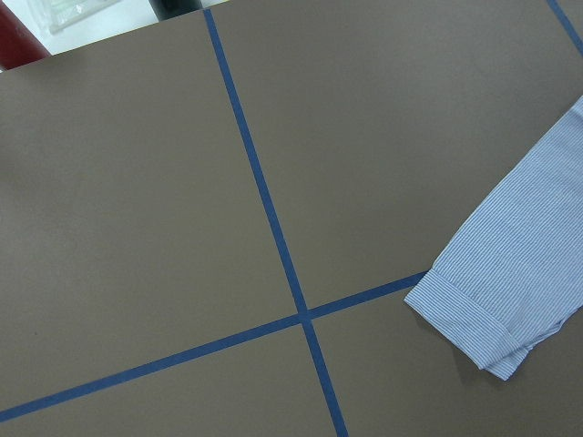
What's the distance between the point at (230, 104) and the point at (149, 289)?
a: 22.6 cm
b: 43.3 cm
a: 22.6 cm
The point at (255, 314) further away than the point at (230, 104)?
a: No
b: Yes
a: No
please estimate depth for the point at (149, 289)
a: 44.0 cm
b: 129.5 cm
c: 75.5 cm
a: 44.0 cm
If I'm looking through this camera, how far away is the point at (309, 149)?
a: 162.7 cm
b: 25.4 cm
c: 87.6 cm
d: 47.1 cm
d: 47.1 cm
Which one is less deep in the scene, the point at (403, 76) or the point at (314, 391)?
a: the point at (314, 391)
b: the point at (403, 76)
a: the point at (314, 391)
